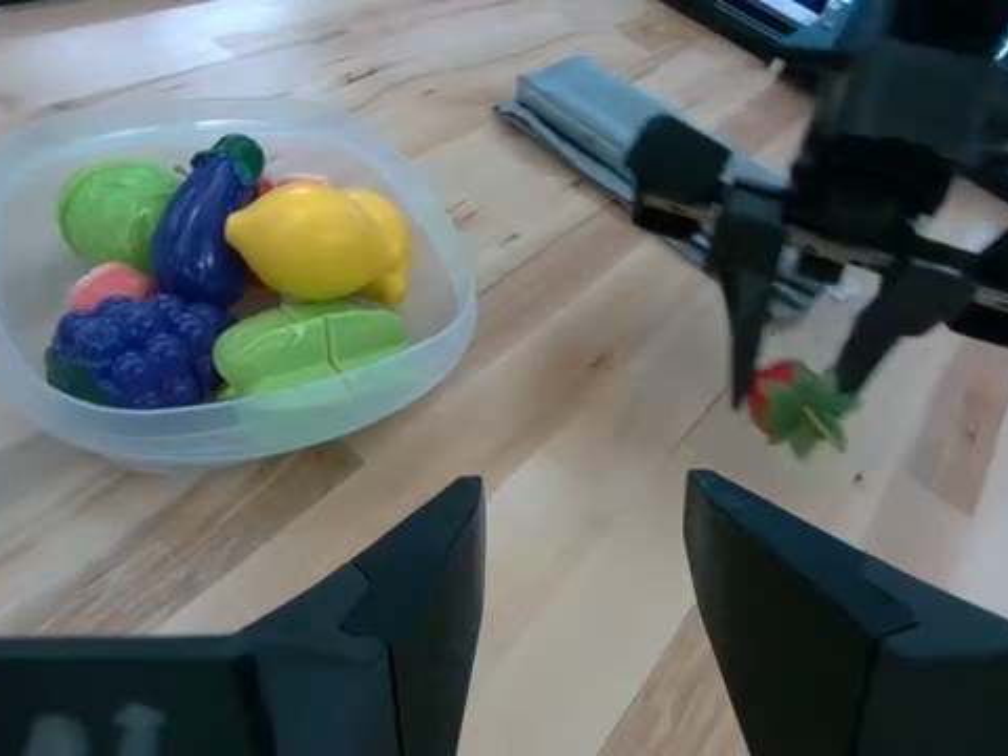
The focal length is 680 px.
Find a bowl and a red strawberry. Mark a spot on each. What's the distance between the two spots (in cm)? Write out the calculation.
Bowl: pixel (24, 171), depth ≈ 25.9 cm
Red strawberry: pixel (799, 406), depth ≈ 27.2 cm
Offset across the image ≈ 31.6 cm
Depth offset = 27.2 − 25.9 = 1.3 cm
Distance = √(offset across the image² + depth offset²) = √(31.6² + 1.3²) = 31.6 cm
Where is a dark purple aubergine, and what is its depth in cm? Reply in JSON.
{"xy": [198, 263], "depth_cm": 24.4}
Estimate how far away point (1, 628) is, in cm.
20.1
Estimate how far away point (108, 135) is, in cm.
28.3
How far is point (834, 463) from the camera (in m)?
0.330
